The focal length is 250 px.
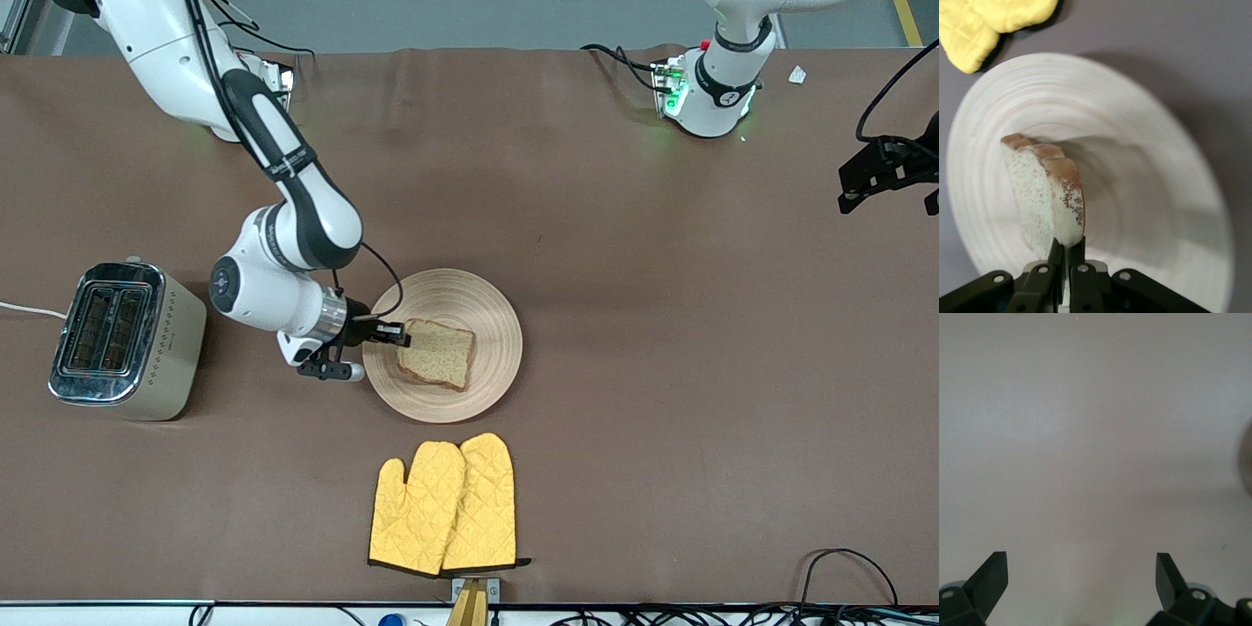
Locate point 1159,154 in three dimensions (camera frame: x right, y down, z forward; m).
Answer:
(0.049, -0.002, 0.197)

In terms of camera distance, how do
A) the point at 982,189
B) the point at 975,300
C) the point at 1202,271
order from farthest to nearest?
the point at 982,189
the point at 1202,271
the point at 975,300

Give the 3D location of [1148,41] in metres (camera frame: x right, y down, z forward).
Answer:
(0.040, -0.088, 0.194)

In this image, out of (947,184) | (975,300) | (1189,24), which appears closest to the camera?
(975,300)

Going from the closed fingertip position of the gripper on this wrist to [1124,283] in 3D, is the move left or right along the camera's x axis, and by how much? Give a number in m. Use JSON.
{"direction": "right", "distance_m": 0.029}

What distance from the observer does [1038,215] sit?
7.68 inches

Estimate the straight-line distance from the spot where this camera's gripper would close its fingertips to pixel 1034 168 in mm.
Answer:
61

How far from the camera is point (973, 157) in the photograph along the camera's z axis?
0.917ft

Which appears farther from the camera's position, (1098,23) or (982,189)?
(982,189)

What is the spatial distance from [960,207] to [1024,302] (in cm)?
26.0

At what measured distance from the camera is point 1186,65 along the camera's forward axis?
186 mm

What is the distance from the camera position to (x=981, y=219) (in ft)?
0.982

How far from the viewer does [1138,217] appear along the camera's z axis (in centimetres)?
22.8

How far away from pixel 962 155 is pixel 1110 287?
241mm

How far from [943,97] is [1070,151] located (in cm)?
22.5

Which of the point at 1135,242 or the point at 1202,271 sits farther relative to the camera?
the point at 1135,242

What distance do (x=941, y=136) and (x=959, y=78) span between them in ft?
0.328

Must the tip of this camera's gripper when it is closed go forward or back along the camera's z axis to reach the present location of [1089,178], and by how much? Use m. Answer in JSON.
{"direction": "forward", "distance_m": 0.078}

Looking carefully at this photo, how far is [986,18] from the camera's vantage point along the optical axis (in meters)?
0.224

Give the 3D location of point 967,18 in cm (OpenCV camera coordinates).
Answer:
(-13.5, -14.6, 25.9)

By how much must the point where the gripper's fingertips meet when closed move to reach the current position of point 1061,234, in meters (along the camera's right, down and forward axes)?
(-0.003, -0.016, -0.019)

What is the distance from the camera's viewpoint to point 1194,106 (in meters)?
0.190

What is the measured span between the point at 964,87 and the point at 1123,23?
0.716 ft

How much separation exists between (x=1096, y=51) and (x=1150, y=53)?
47 millimetres

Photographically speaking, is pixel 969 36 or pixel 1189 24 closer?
pixel 1189 24

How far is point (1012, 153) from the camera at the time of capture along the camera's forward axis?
220 mm

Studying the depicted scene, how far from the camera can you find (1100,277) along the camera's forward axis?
119 mm
